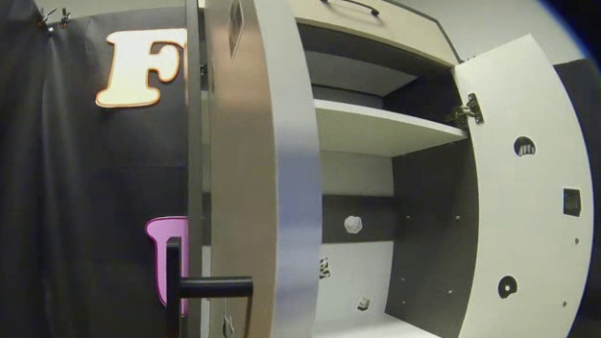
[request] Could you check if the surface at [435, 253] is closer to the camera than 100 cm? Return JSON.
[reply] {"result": true}
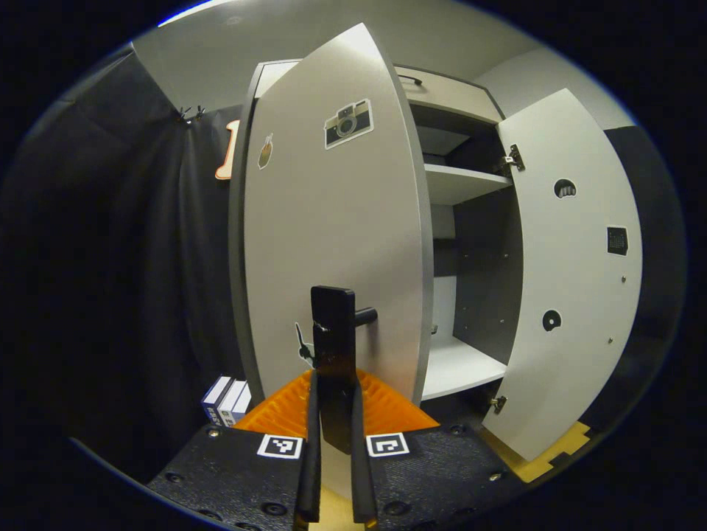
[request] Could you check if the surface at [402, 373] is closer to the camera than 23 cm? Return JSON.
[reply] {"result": true}
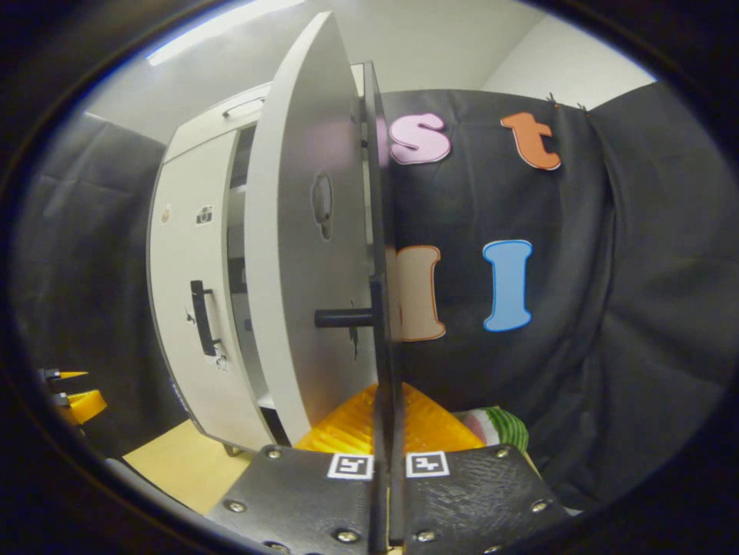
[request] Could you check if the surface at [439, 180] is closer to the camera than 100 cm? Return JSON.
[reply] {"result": true}
